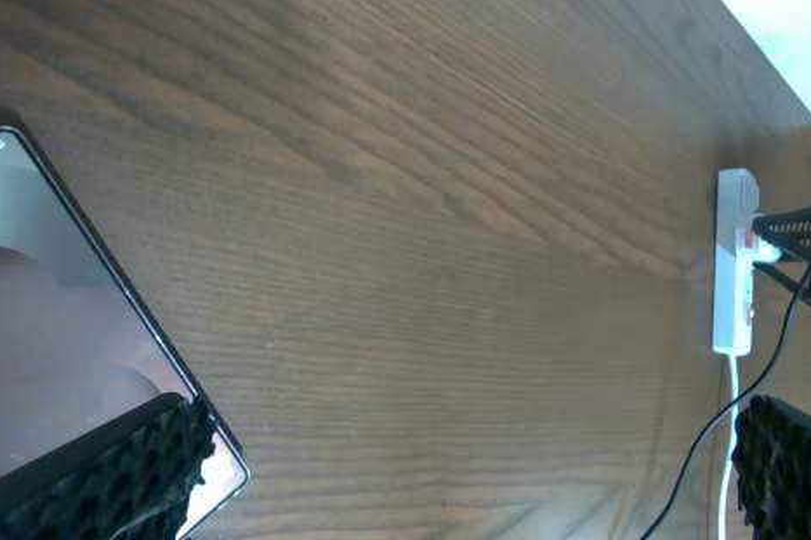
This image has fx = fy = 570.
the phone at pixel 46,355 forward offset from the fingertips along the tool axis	0.079 metres
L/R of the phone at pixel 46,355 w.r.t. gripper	left
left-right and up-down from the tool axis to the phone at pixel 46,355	left 0.143 metres and down 0.049 metres
